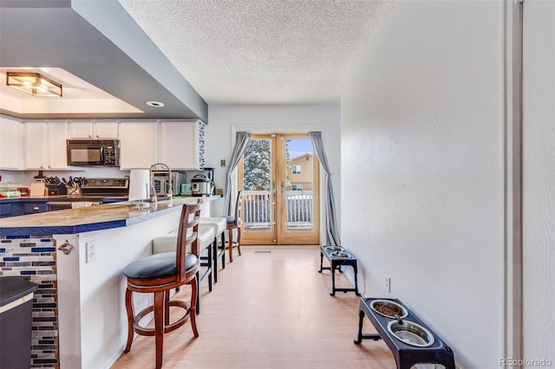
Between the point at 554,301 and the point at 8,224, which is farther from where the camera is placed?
the point at 8,224

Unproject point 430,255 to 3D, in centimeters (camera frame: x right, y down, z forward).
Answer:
(91, 42, 131)

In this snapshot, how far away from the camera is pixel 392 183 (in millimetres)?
1748

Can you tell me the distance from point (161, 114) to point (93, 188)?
68.8 inches

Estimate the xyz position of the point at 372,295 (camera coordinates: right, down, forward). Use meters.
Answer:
(0.91, 1.07, 2.11)

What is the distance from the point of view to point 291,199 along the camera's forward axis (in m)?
4.28

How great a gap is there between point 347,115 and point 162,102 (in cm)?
250

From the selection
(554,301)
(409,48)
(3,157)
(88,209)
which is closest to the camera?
(554,301)

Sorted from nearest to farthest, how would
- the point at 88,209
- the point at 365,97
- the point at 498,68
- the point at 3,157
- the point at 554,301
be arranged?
the point at 554,301
the point at 498,68
the point at 88,209
the point at 365,97
the point at 3,157

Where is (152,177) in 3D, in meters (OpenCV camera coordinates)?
(-1.99, -0.12, 3.47)

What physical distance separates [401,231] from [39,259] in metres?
2.32

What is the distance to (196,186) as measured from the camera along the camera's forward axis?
362 centimetres

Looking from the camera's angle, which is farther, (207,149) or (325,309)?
(207,149)

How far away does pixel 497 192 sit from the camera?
91 centimetres

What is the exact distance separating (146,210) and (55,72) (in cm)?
243

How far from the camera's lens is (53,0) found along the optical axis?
132cm

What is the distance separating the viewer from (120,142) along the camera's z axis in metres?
3.75

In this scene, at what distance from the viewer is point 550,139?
0.77 meters

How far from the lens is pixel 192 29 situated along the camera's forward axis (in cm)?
204

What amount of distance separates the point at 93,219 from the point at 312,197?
343 cm

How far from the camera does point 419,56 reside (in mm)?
1419

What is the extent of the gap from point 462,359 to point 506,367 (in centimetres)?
24
